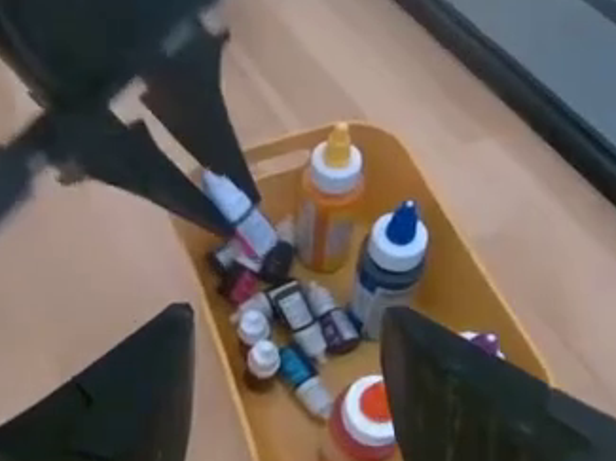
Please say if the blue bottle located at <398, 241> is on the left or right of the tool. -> right
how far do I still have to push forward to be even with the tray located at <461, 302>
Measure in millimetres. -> 206 mm
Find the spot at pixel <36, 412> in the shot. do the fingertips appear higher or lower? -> higher
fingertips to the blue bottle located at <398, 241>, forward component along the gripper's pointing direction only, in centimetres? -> 18.5 cm
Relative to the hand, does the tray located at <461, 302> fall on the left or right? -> right
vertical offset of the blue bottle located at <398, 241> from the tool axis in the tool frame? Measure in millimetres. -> down by 52 mm
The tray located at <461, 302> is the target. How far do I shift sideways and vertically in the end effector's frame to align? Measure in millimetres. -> right by 118 mm, down by 96 mm
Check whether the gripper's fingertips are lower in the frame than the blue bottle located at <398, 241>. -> yes
